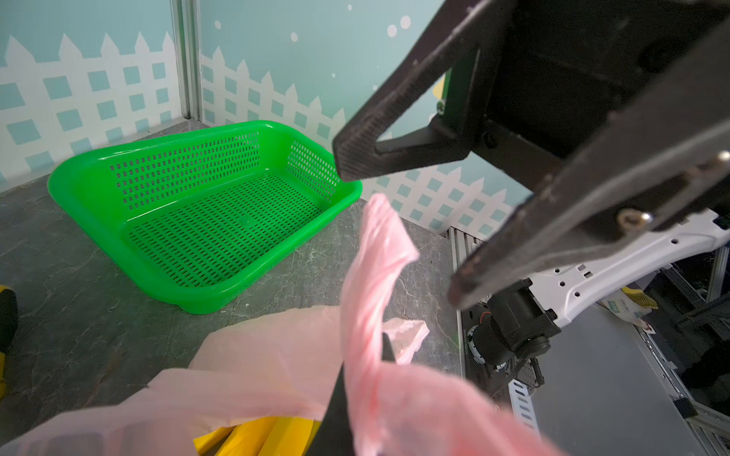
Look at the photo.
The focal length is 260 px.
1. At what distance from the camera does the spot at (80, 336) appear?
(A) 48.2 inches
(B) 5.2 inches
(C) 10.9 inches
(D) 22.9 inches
C
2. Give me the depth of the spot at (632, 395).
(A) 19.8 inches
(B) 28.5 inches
A
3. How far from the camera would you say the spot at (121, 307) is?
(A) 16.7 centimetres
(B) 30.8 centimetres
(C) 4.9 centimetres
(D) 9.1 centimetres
B
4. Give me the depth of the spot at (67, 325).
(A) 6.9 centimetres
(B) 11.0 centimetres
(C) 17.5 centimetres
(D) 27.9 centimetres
D
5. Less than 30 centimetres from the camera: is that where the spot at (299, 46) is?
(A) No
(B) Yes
A
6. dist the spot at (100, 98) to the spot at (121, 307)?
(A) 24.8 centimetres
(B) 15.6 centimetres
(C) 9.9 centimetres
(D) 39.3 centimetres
D
